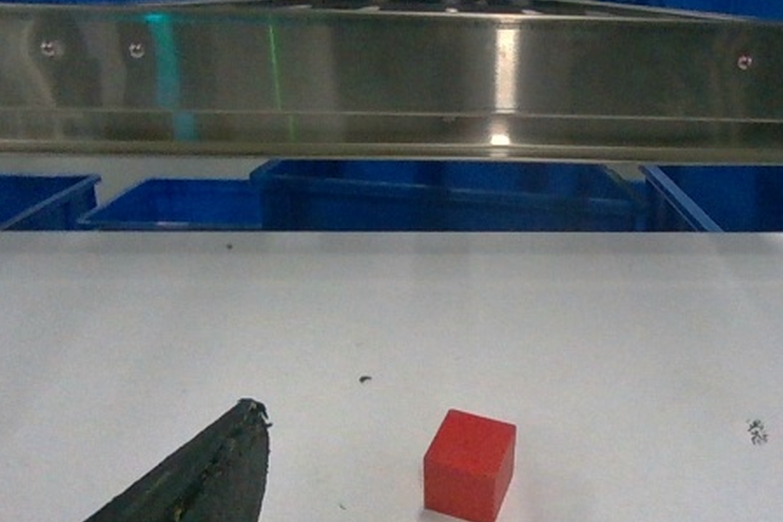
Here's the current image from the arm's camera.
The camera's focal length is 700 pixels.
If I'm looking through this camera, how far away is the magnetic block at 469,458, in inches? From the viewpoint of this photo, the magnetic block at 469,458 is 12.5 in away.
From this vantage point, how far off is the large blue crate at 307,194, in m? The large blue crate at 307,194 is at a depth of 0.818 m.
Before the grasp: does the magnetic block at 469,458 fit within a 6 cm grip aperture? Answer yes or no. Yes.
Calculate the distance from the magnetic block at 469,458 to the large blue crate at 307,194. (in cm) The actual distance between the magnetic block at 469,458 and the large blue crate at 307,194 is close to 56.9 cm.
